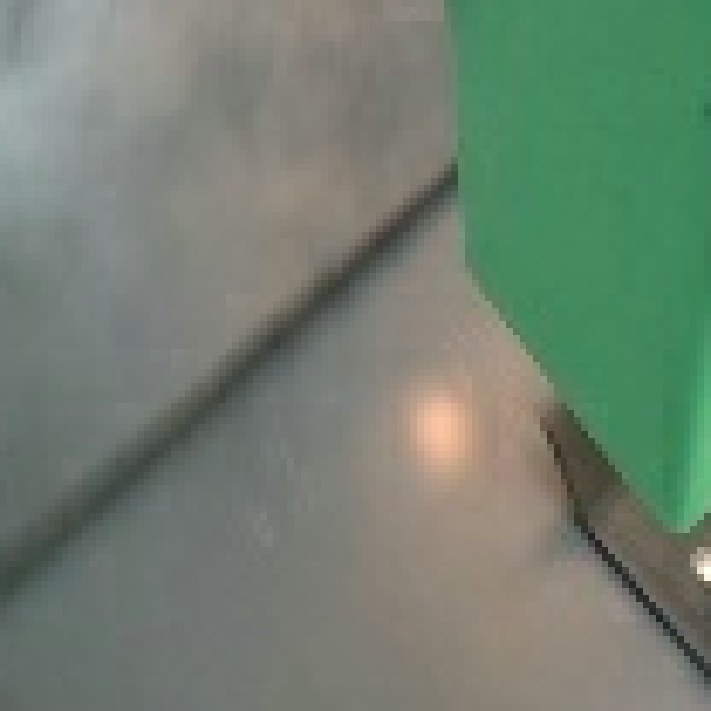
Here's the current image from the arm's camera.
The tall green arch block seen at column 605, row 37 and pixel column 181, row 557 are 0.34 m apart.
Between pixel column 181, row 276 and pixel column 605, row 290, the distance is 0.33 m.
The range from the camera to pixel column 181, row 557 is 0.45 m.
The distance from the camera to pixel column 338, row 153 exceeds that to pixel column 673, row 194 by 0.36 m.
Relative to the camera, the tall green arch block seen at column 605, row 37 sits at a depth of 0.13 m.
Between pixel column 276, row 618 and pixel column 605, row 290, the greater distance from the camera belongs to pixel column 276, row 618.
